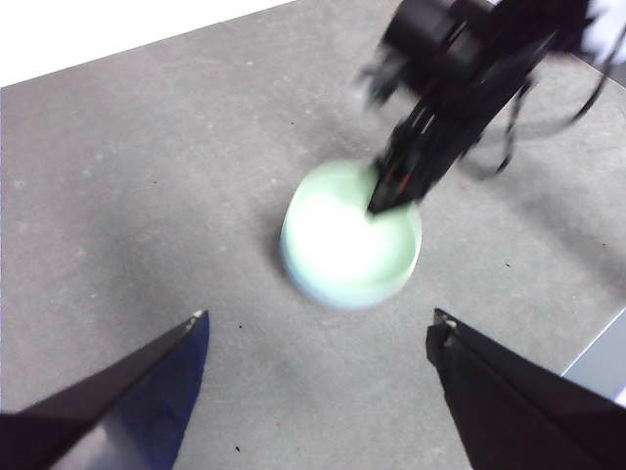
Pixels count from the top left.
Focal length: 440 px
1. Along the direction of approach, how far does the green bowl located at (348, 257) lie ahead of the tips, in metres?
Approximately 0.30 metres
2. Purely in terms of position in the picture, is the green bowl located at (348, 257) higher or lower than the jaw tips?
Higher
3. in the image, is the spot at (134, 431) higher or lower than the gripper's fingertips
Lower
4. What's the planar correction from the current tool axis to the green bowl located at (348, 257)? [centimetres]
Right 3 centimetres and down 11 centimetres
